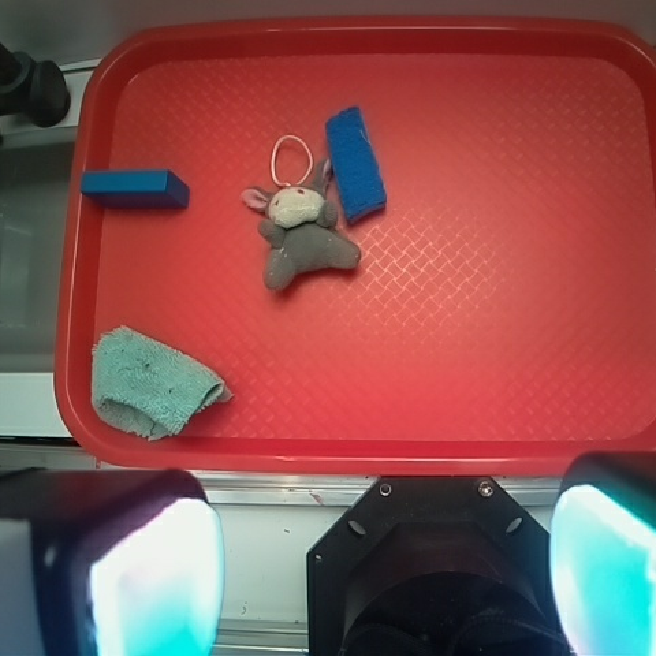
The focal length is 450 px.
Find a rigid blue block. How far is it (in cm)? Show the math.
Pixel: (354, 164)
Edges: (334, 170), (375, 158)
Apparent size = √((375 − 334)² + (170 − 158)²) = 43 px
Physical size ≈ 2.8 cm
Depth = focal length × physical size ÷ apparent size = 450 × 2.8 ÷ 43 = 29.3 cm
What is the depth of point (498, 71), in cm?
31.5
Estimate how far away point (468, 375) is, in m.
0.295
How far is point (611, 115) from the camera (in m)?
0.310
